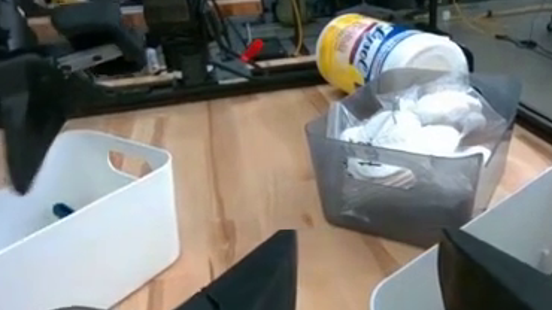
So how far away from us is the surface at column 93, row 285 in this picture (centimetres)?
The surface at column 93, row 285 sits about 32.5 centimetres away.
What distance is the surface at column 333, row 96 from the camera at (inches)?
I'd estimate 28.0 inches.
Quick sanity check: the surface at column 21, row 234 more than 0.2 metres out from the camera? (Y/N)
Y
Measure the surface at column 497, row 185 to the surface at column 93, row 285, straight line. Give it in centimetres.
~34.5 centimetres
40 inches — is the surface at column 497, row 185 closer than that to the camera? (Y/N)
Y
